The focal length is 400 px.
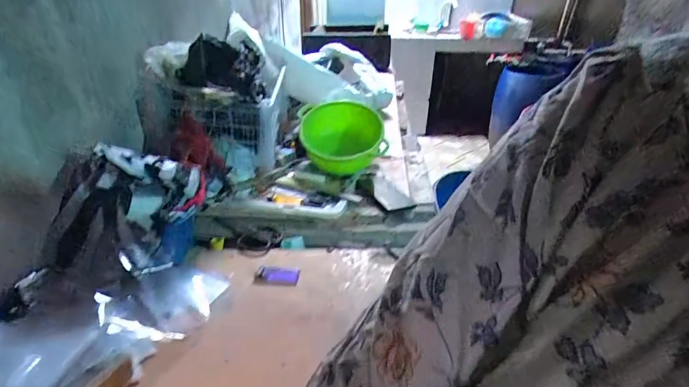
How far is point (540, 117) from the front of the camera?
7.98 inches

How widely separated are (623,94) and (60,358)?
639mm

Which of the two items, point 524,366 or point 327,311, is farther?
point 327,311

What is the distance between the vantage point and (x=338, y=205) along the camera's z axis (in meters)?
0.872

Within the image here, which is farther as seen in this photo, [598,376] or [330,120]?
[330,120]

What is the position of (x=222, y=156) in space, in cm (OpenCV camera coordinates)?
(-30.0, -9.1, 98.7)

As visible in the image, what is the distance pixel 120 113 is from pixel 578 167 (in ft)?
3.079

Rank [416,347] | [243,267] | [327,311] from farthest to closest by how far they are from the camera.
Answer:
[243,267], [327,311], [416,347]

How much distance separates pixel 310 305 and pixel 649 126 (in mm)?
573

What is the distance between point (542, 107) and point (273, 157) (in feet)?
2.907

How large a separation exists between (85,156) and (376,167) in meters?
0.637

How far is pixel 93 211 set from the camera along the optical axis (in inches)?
26.51

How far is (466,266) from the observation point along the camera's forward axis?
0.212 meters

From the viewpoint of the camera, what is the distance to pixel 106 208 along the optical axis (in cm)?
66.8

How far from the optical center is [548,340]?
6.81 inches

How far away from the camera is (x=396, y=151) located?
1.568 metres

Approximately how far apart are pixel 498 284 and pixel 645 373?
6.7 cm

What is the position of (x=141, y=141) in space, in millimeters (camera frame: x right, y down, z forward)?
(-481, -122, 946)

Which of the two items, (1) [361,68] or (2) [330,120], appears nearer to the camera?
(2) [330,120]

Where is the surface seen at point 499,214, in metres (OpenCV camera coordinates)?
(0.079, 0.011, 0.204)

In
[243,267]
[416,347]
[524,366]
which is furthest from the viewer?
[243,267]

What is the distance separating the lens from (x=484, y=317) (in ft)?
0.660

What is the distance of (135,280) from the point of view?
1.991ft
